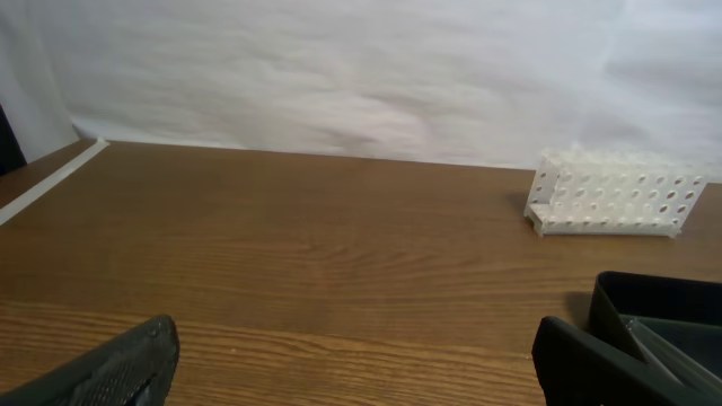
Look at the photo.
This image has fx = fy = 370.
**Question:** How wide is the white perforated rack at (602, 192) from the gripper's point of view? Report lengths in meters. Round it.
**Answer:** approximately 0.10 meters

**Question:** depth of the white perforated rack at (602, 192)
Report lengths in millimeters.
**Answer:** approximately 423 millimeters

